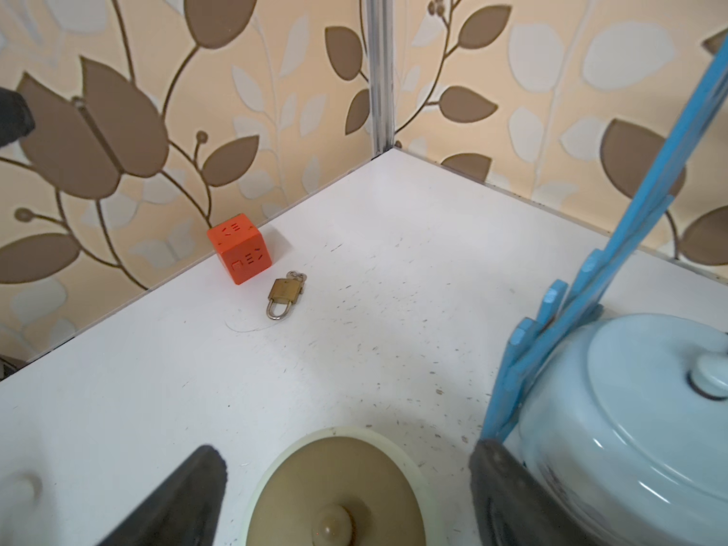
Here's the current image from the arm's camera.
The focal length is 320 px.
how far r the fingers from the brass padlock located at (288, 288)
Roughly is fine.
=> 13 inches
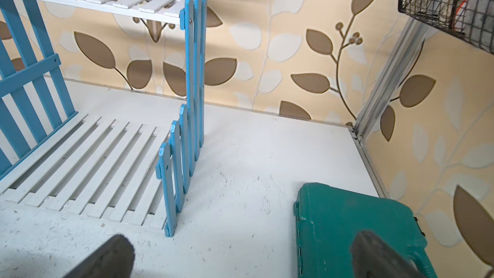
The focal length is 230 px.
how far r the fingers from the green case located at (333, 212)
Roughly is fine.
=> 12 inches
